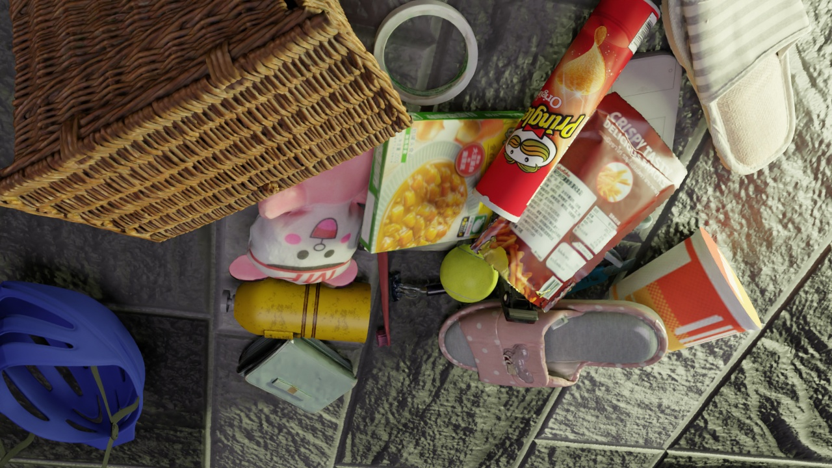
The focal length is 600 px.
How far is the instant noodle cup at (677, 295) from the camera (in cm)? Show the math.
Edge pixels: (608, 298), (709, 235)
True span across the line of sight: about 13.7 cm
Span in the image = sqrt((709 - 608)^2 + (298 - 235)^2) = 119 px
Distance from the camera = focal length * true span / span in the image = 600 * 13.7 / 119 = 69.1 cm
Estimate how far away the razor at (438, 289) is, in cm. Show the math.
Edge pixels: (389, 286), (493, 289)
True span across the line of sight: about 12.4 cm
Span in the image = sqrt((493 - 389)^2 + (289 - 286)^2) = 104 px
Distance from the camera = focal length * true span / span in the image = 600 * 12.4 / 104 = 71.5 cm
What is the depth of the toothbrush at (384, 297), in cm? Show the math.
Edge pixels: (381, 252), (383, 346)
True span across the line of sight: about 11.1 cm
Span in the image = sqrt((383 - 381)^2 + (346 - 252)^2) = 94 px
Distance from the camera = focal length * true span / span in the image = 600 * 11.1 / 94 = 70.9 cm
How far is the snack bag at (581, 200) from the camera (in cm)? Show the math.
Edge pixels: (653, 129), (514, 288)
True span across the line of sight: about 21.1 cm
Span in the image = sqrt((653 - 514)^2 + (288 - 129)^2) = 211 px
Distance from the camera = focal length * true span / span in the image = 600 * 21.1 / 211 = 60.0 cm
